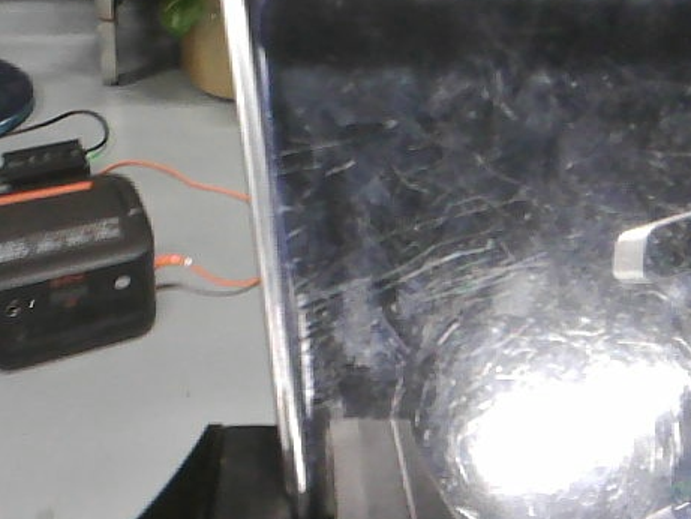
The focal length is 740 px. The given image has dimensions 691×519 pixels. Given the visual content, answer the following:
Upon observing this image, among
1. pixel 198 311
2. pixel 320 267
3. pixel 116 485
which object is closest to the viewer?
pixel 320 267

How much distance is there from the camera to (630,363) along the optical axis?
0.188 metres

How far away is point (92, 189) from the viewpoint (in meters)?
1.428

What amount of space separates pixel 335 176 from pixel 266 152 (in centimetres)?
2.4

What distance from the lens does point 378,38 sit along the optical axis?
20.2 centimetres

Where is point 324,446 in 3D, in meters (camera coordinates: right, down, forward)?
(-0.003, 0.027, 0.106)

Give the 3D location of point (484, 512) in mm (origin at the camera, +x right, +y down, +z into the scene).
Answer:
(30, 56, 166)

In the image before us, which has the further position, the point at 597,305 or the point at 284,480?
the point at 597,305

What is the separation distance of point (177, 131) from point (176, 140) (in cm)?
2.9

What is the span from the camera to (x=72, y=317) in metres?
1.379

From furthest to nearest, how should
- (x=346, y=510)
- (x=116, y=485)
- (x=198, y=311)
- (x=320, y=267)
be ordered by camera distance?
(x=198, y=311), (x=116, y=485), (x=320, y=267), (x=346, y=510)

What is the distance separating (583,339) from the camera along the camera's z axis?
0.182m

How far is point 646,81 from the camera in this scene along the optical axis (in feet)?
0.731

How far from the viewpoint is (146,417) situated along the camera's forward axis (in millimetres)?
1308

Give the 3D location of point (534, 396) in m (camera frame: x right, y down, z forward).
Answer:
(0.043, 0.032, 0.175)

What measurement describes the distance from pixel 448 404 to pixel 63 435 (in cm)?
121.3

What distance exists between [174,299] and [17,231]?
34.9 cm

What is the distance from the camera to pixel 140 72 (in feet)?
6.279

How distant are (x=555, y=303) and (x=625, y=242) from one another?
33 mm

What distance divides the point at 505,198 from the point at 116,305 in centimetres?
130.8

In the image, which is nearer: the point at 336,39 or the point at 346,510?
the point at 346,510

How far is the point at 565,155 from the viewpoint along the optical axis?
0.205 meters

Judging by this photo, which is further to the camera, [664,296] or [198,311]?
[198,311]
